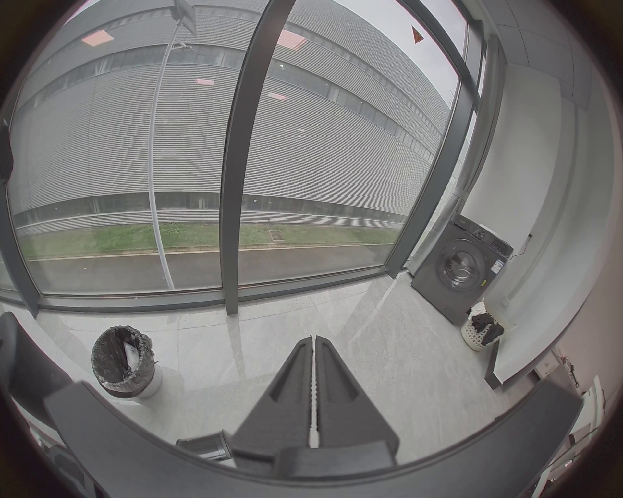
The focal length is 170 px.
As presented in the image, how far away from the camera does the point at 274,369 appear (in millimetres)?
661

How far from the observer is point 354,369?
2.487 feet
